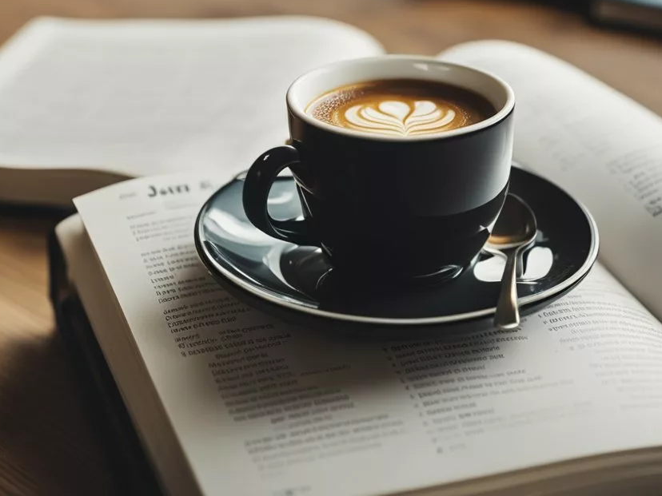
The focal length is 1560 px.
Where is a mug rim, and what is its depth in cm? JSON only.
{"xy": [400, 140], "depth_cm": 52.7}
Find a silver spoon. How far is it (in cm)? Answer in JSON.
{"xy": [513, 248], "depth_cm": 57.9}
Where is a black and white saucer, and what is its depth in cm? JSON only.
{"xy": [389, 310], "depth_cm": 54.0}
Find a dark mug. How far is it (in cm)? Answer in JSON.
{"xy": [389, 176], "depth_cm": 53.4}
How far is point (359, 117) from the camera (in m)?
0.576
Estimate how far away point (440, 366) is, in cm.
53.3
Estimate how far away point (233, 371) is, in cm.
52.9
